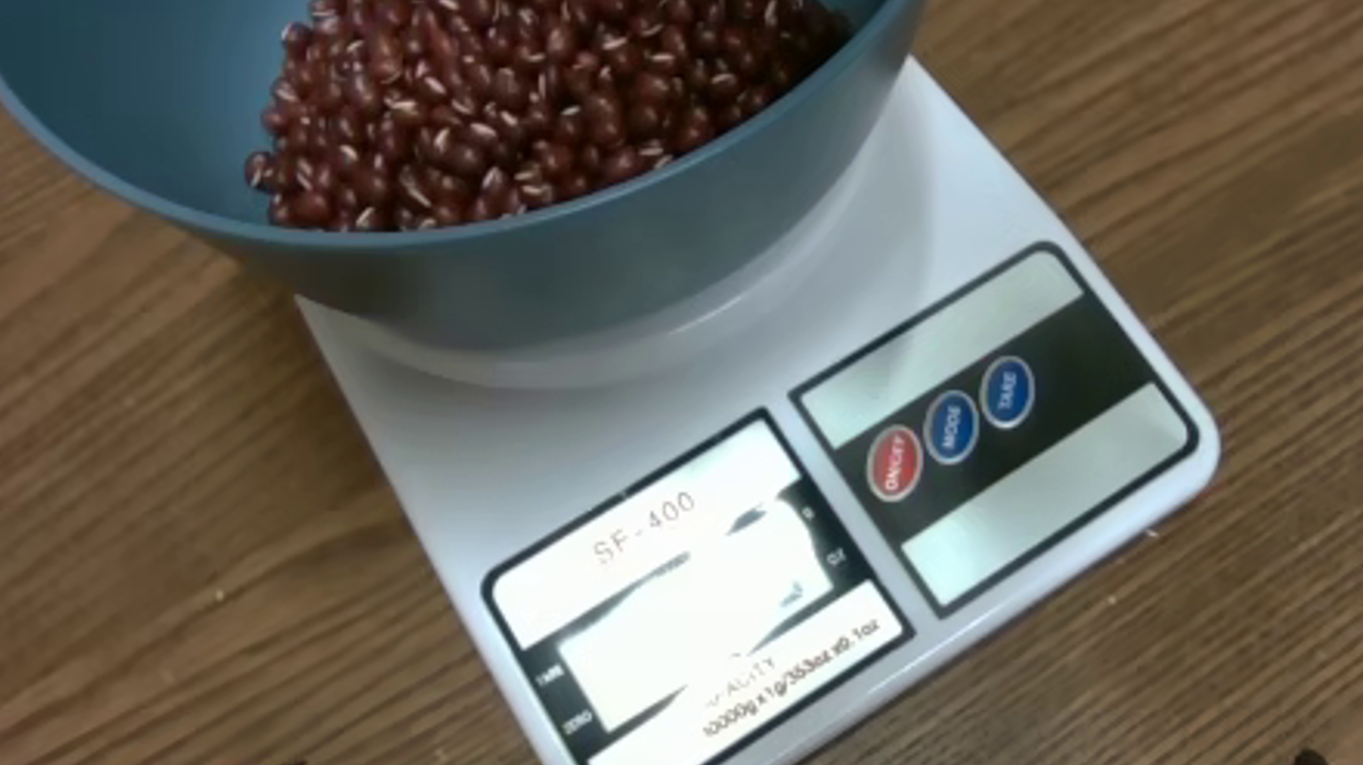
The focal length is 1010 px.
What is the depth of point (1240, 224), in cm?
24.4
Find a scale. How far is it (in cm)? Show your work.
Location: (745, 500)
Endpoints: (449, 595), (1073, 238)
Size in the image = √((1073 − 449)² + (595 − 238)²) = 719 px
True size ≈ 15.3 cm
Depth = focal length × true size / size in the image = 1010 × 15.3 / 719 = 21.5 cm
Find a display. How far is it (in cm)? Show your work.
Location: (689, 611)
Endpoints: (545, 707), (835, 517)
Size in the image = √((835 − 545)² + (707 − 517)²) = 347 px
True size ≈ 6.8 cm
Depth = focal length × true size / size in the image = 1010 × 6.8 / 347 = 19.8 cm
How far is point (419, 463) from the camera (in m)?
0.210
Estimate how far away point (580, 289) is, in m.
0.158
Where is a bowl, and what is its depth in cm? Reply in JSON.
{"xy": [125, 10], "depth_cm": 18.7}
